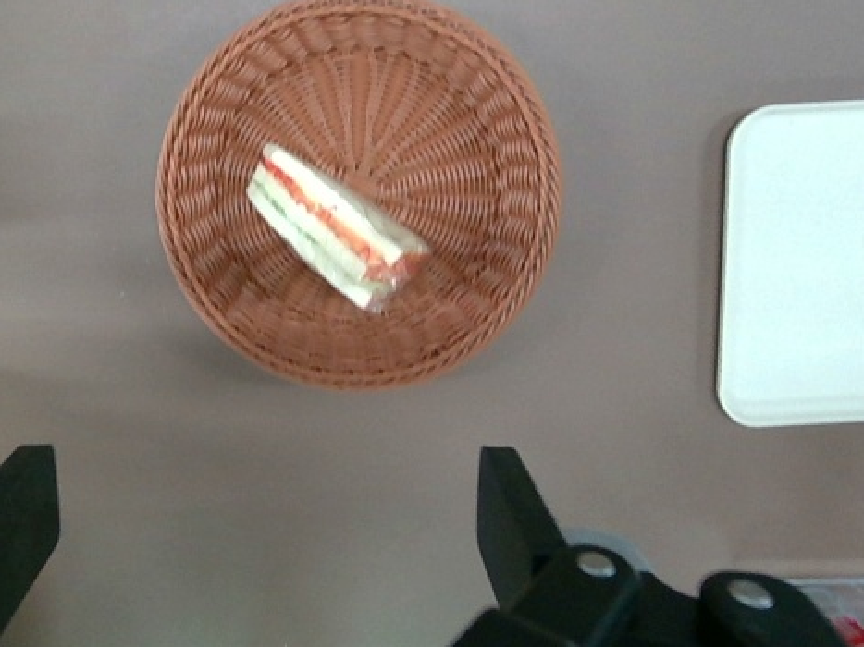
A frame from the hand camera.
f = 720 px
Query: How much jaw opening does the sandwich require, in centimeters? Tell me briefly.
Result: Edge to edge, the sandwich spans 6 centimeters.
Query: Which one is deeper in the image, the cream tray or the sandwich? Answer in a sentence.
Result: Of the sandwich and the cream tray, the one sitting further away is the cream tray.
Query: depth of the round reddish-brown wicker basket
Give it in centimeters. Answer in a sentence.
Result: By my estimate, the round reddish-brown wicker basket is 53 centimeters from the camera.
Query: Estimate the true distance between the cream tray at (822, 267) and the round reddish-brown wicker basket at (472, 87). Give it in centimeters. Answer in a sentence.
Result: The cream tray and the round reddish-brown wicker basket are 33 centimeters apart.
